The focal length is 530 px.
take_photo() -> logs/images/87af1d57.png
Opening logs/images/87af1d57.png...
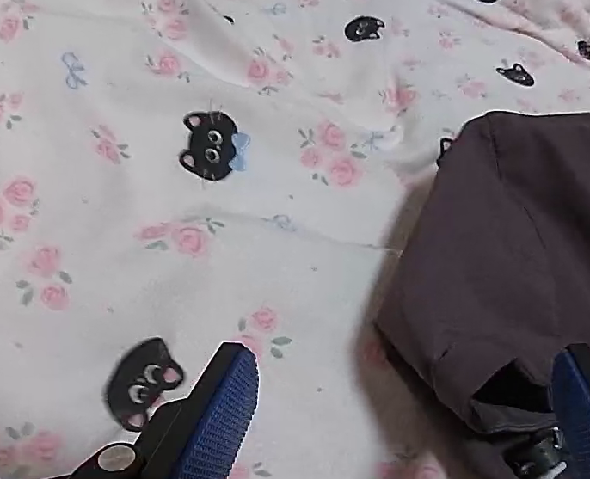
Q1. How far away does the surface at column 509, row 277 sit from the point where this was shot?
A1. 18.3 cm

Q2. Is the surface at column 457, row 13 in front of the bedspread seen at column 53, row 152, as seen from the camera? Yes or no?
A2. no

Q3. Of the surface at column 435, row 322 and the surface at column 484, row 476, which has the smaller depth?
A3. the surface at column 484, row 476

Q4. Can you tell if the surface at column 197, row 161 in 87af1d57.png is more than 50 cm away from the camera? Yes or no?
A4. no

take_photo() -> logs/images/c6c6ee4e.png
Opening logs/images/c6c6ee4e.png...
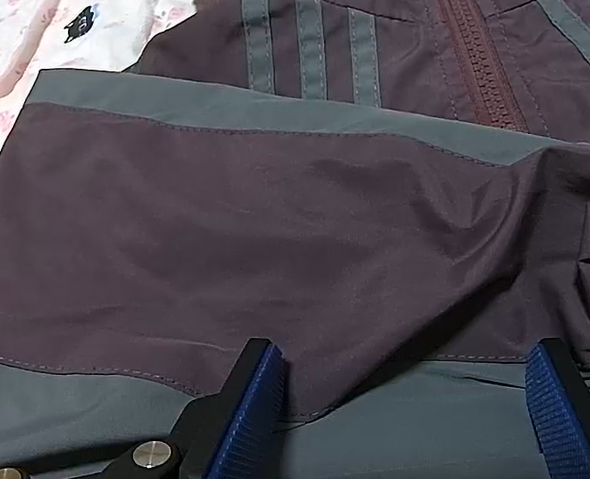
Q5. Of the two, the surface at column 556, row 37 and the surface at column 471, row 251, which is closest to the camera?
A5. the surface at column 471, row 251

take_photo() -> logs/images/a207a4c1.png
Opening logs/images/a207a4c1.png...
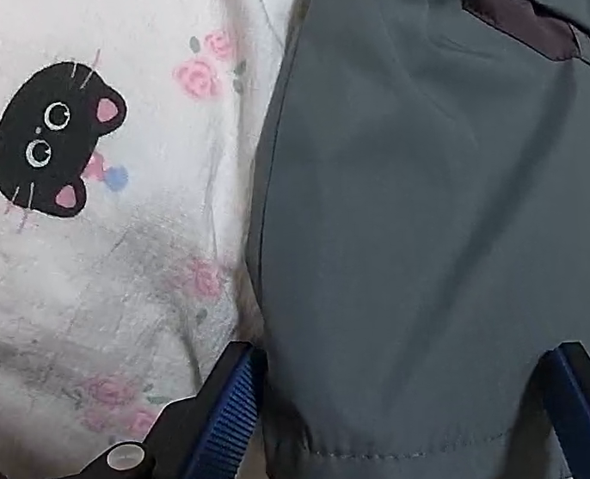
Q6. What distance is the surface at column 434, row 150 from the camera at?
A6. 11.7 cm

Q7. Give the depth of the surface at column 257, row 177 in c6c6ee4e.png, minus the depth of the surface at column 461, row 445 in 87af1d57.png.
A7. -2.5 cm

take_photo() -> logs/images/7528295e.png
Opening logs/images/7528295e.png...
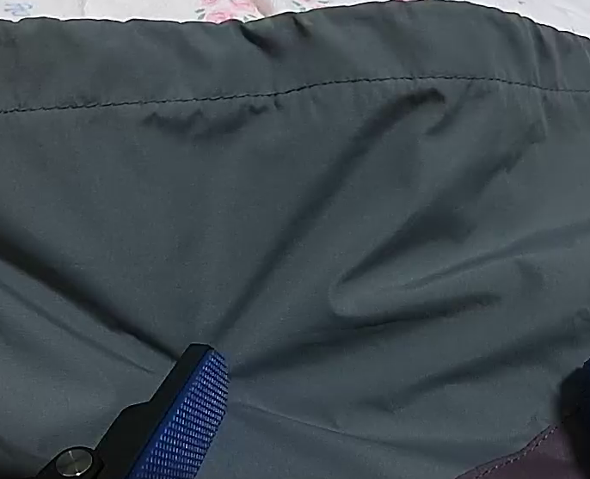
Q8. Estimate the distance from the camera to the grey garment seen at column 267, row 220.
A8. 11.4 cm

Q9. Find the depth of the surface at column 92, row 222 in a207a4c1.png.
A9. 10.2 cm

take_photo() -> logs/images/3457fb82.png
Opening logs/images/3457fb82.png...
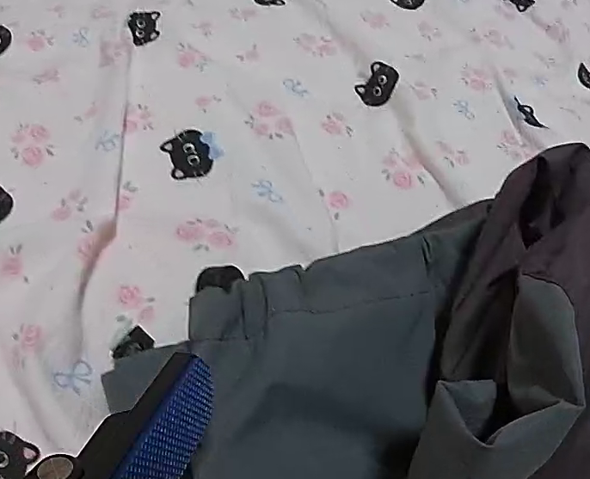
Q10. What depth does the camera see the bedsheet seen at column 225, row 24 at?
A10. 35.7 cm

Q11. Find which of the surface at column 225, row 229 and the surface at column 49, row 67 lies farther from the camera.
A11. the surface at column 49, row 67

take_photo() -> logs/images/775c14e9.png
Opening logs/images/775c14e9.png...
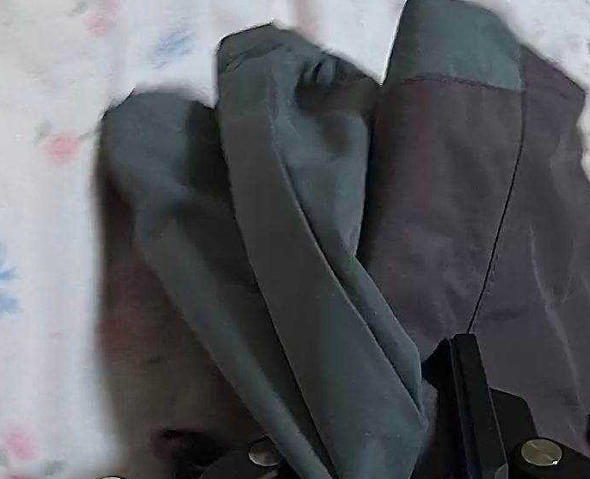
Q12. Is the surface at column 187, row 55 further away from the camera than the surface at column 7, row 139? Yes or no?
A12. yes

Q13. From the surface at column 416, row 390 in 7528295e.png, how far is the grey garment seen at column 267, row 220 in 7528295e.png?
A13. 4.8 cm

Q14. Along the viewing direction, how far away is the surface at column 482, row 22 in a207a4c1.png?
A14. 14.3 cm

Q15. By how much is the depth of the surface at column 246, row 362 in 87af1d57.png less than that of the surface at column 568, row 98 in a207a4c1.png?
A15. 2.6 cm

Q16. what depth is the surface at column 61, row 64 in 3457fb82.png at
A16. 30.7 cm

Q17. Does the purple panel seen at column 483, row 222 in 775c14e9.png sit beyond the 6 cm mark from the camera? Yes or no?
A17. yes

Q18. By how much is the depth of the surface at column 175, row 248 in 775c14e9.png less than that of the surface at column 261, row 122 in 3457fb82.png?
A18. 18.3 cm

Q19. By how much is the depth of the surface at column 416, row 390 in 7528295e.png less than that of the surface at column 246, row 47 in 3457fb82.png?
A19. 24.1 cm

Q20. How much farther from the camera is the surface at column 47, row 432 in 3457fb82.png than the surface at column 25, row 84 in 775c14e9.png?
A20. 4.9 cm

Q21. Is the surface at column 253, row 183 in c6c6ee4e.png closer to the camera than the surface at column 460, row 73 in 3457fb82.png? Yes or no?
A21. yes

